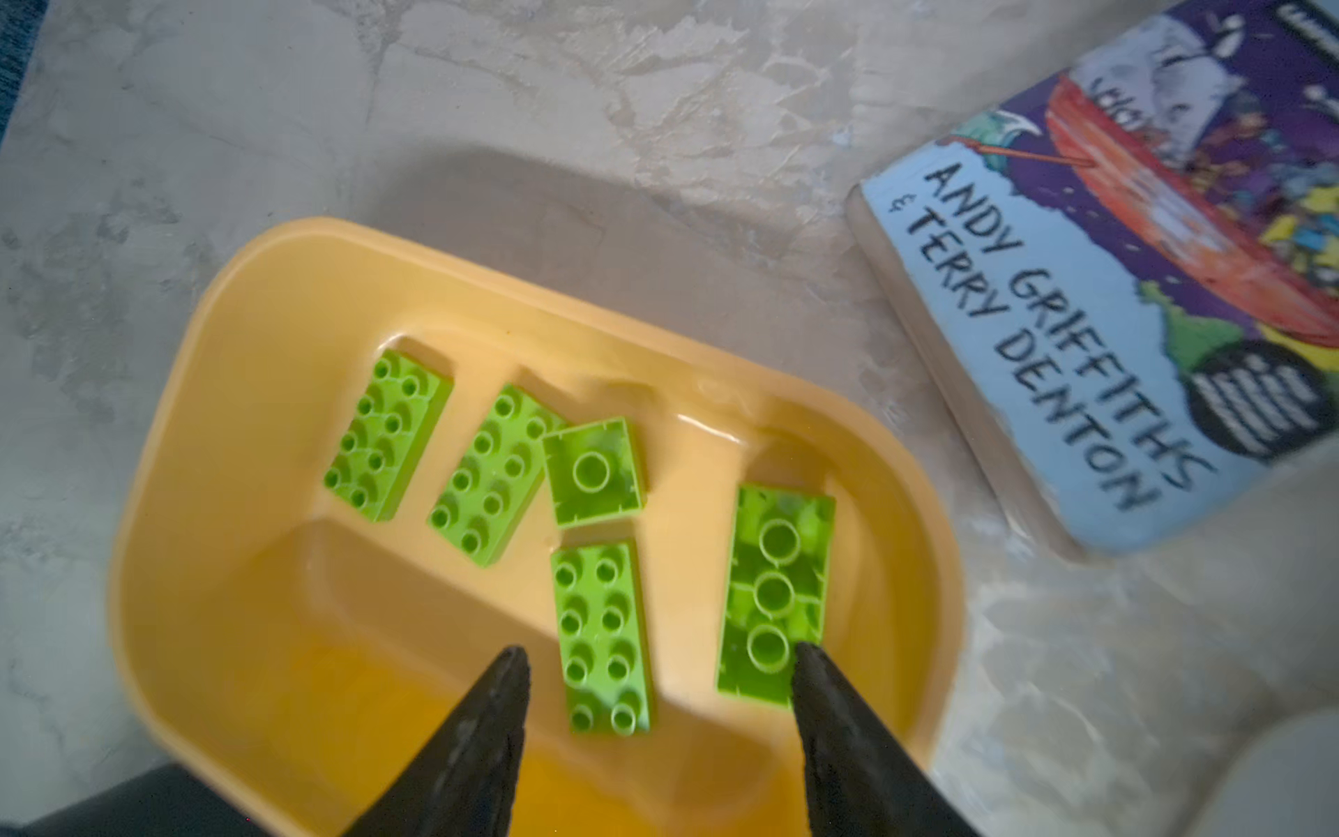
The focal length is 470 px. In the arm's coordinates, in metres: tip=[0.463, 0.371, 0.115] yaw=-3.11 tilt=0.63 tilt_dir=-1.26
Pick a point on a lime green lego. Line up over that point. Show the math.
Lime green lego: at (402, 402)
Spot straight below the gripper: (709, 588)
Offset right in the image ≈ -0.132 m
Offset up in the image ≈ 0.068 m
Image right, in the arm's axes = (cos(yaw), sin(yaw)) = (cos(-3.11), sin(-3.11)) = (-1.000, -0.032)
Image up, in the arm's axes = (-sin(yaw), cos(yaw)) = (0.032, -1.000)
Move = offset right × image right + offset up × image up = -0.132 × (-1.000, -0.032) + 0.068 × (0.032, -1.000) = (0.134, -0.064) m
Goal = tip + move = (0.463, 0.371) + (0.134, -0.064) = (0.597, 0.307) m
Distance to move = √(0.134² + (-0.064)²) = 0.148 m
Lined up already (within 0.02 m)? 0.148 ≥ 0.02, so no
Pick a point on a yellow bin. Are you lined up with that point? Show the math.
Yellow bin: at (309, 629)
Spot straight below the gripper: (709, 588)
Offset right in the image ≈ -0.170 m
Offset up in the image ≈ -0.022 m
Image right, in the arm's axes = (cos(yaw), sin(yaw)) = (cos(-3.11), sin(-3.11)) = (-1.000, -0.032)
Image up, in the arm's axes = (-sin(yaw), cos(yaw)) = (0.032, -1.000)
Move = offset right × image right + offset up × image up = -0.170 × (-1.000, -0.032) + (-0.022) × (0.032, -1.000) = (0.169, 0.027) m
Goal = tip + move = (0.463, 0.371) + (0.169, 0.027) = (0.632, 0.398) m
Distance to move = √(0.169² + 0.027²) = 0.171 m
Lined up (within 0.02 m)? 0.171 ≥ 0.02, so no
